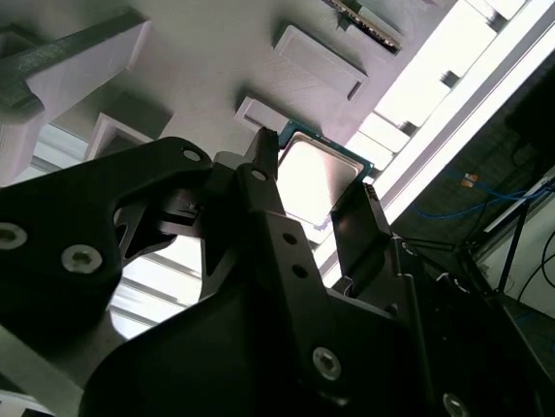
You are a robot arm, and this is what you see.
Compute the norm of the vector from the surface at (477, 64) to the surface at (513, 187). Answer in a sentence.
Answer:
Between the surface at (477, 64) and the surface at (513, 187), the distance is 1221 mm.
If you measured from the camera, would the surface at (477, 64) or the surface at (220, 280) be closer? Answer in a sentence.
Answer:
Between the surface at (477, 64) and the surface at (220, 280), the one closer to the camera is the surface at (220, 280).
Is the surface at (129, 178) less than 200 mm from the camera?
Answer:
Yes
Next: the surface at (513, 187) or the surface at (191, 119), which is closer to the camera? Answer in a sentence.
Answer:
From the camera's viewpoint, the closer of the surface at (513, 187) and the surface at (191, 119) is the surface at (191, 119).
